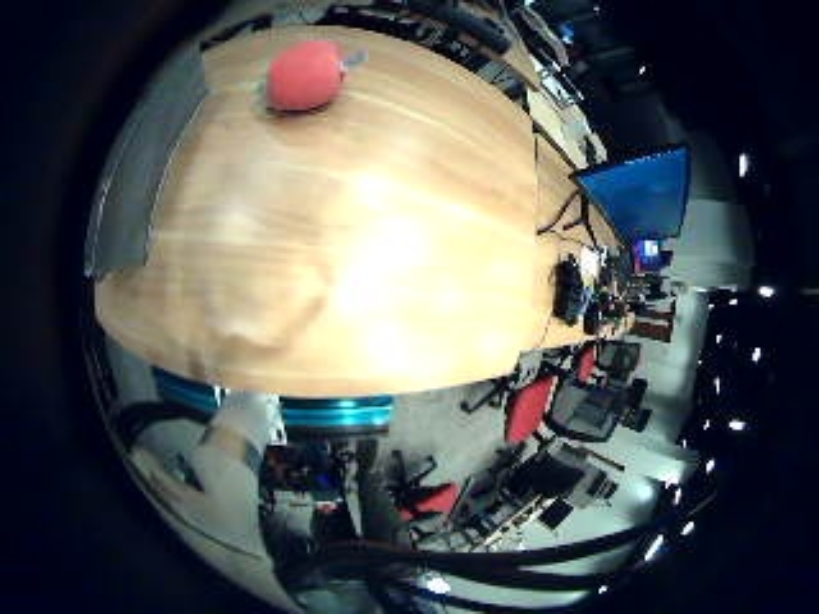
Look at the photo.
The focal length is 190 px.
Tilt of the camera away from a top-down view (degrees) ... 24
